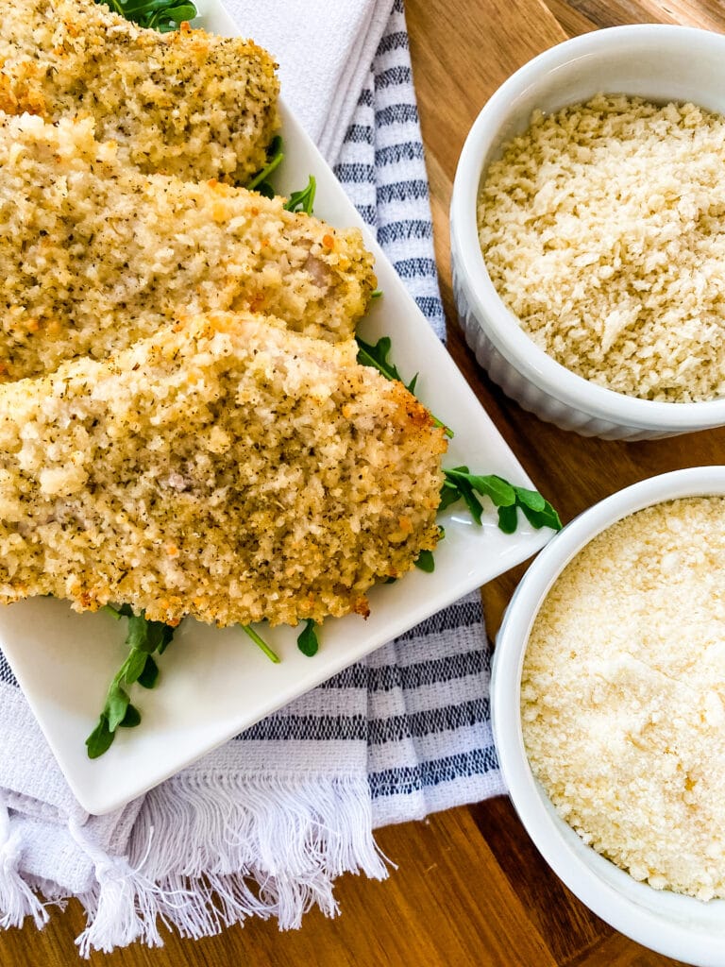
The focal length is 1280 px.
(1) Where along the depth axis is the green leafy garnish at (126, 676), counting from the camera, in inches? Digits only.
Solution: 12.8
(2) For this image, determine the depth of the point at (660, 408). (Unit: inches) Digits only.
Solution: 13.0
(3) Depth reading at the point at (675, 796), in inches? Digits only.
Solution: 13.2
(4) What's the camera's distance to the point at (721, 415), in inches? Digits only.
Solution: 13.0
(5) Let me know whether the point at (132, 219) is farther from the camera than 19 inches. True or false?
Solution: False
